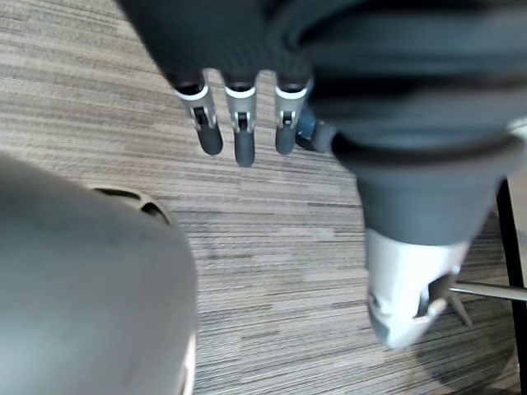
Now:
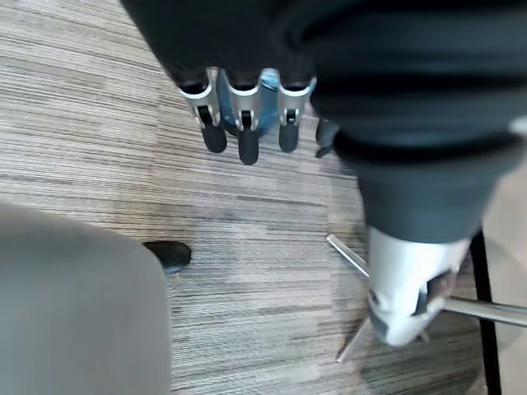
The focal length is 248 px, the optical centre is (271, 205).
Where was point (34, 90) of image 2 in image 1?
[140, 116]
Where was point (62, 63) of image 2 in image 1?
[159, 90]
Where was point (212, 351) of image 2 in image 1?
[299, 342]
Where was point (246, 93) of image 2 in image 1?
on the gripper
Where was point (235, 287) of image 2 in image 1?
[313, 285]
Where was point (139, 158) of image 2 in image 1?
[229, 174]
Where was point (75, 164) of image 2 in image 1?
[180, 182]
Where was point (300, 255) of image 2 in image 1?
[362, 254]
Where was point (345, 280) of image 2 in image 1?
hidden
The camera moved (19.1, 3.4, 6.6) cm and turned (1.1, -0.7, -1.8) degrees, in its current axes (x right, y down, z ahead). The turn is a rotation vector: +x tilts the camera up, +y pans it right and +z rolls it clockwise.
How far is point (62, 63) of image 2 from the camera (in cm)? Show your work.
Same point in image 1: (159, 90)
Lens distortion: small
With the camera's turn undone = (159, 90) rotated by (-1.1, 0.7, 1.8) degrees = (167, 93)
Shift in x = 167 − 62 = 105 px
Pixels from centre = 167 − 271 = -104 px
Depth = (focal length × move right − pixels from centre × move ahead) ÷ shift = (248 × 19.1 − (-104) × 6.6) ÷ 105 = (4736.8 − (-686.4)) ÷ 105 = 5423.2 ÷ 105 = 51.6 cm
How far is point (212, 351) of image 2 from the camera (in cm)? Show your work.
Same point in image 1: (299, 342)
Lens distortion: small
With the camera's turn undone = (299, 342) rotated by (-1.1, 0.7, 1.8) degrees = (298, 349)
Shift in x = 298 − 212 = 86 px
Pixels from centre = 298 − 271 = 27 px
Depth = (focal length × move right − pixels from centre × move ahead) ÷ shift = (248 × 19.1 − 27 × 6.6) ÷ 86 = (4736.8 − 178.2) ÷ 86 = 4558.6 ÷ 86 = 53.0 cm
